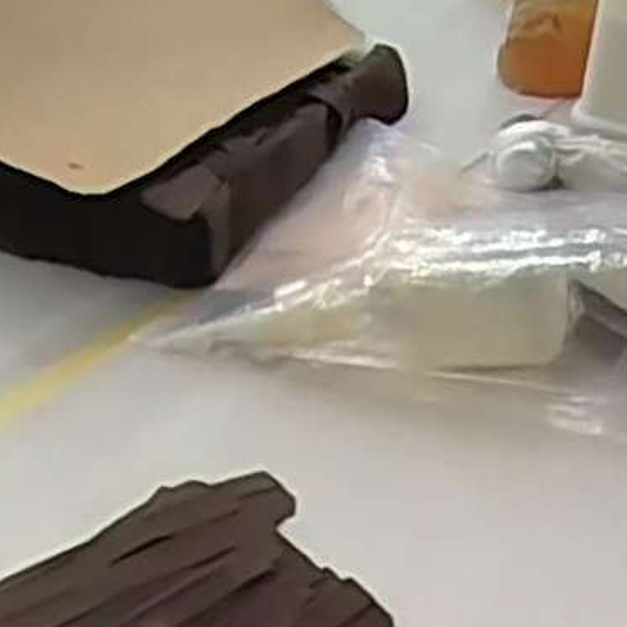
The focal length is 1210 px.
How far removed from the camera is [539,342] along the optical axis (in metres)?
0.540

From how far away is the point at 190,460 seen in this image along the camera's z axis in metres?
0.480

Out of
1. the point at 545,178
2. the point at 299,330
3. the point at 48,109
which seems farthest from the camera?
the point at 545,178

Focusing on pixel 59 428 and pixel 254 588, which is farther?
pixel 59 428

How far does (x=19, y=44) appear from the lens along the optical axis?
60.1cm

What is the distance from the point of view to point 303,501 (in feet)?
1.531

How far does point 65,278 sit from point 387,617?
0.891 feet

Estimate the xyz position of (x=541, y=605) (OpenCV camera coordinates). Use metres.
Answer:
(0.080, 0.103, 0.424)

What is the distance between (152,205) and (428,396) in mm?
160

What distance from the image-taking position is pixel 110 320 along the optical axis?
57.1 cm

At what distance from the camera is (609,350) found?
0.538 m

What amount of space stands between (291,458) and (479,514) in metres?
0.078

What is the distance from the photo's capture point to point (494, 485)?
480 millimetres

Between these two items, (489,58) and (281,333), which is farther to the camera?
(489,58)

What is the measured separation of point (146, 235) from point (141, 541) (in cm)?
19.4

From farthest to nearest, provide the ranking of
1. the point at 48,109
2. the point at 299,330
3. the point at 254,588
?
the point at 48,109, the point at 299,330, the point at 254,588

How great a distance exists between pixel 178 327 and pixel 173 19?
0.221 metres

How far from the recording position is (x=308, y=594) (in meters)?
0.411

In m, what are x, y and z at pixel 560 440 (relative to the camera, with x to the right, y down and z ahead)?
(0.102, 0.052, 0.499)

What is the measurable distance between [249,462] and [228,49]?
0.961 feet

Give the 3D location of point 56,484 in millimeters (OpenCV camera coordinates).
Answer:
(-99, 66, 462)

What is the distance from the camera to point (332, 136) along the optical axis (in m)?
0.716
